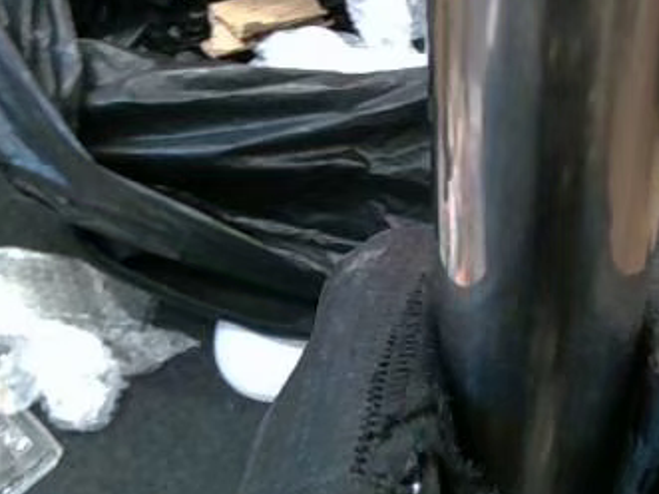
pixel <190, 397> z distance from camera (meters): 0.556
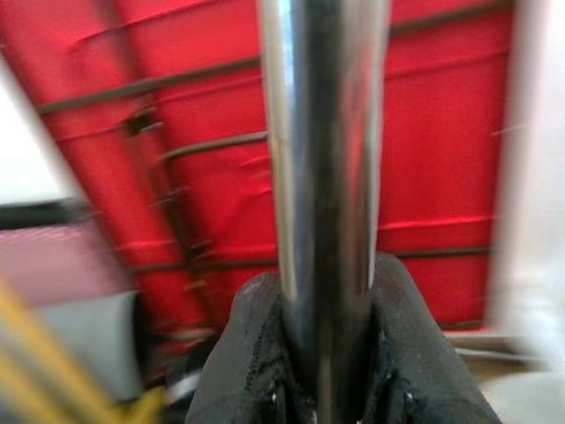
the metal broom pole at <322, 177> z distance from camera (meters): 0.062
